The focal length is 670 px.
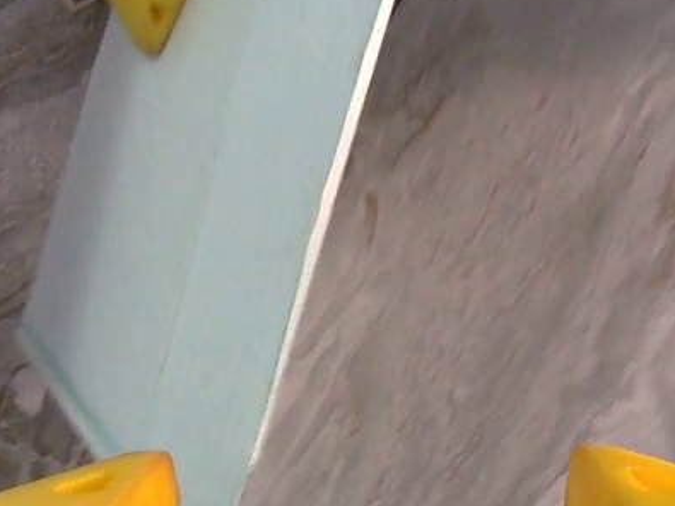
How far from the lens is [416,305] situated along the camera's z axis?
26.0cm

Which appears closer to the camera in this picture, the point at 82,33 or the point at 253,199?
the point at 253,199

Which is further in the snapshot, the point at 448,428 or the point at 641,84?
the point at 641,84

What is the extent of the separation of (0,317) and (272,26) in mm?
193

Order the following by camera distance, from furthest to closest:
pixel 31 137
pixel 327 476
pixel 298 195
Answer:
pixel 31 137 → pixel 327 476 → pixel 298 195

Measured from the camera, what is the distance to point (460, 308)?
0.845 feet

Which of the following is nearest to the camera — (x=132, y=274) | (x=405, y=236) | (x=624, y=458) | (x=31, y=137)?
(x=624, y=458)

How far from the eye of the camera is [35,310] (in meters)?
0.233

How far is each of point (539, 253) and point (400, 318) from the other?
6.0 centimetres

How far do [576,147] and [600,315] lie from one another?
0.072 meters

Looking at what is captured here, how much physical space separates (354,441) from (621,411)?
96mm

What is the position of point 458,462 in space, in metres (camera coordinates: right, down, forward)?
(0.043, 0.074, 0.238)

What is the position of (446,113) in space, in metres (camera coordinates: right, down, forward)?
(0.048, -0.060, 0.289)

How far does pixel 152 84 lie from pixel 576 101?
182 mm

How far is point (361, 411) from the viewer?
248 millimetres

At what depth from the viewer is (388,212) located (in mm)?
276

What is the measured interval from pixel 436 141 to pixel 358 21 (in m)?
0.157

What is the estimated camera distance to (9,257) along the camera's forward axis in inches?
11.36

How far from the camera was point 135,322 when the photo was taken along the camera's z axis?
18.1 cm

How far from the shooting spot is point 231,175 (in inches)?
6.17

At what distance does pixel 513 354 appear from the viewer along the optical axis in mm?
249

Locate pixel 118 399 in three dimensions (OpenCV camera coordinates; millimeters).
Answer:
(-58, 39, 181)

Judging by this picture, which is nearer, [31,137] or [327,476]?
[327,476]
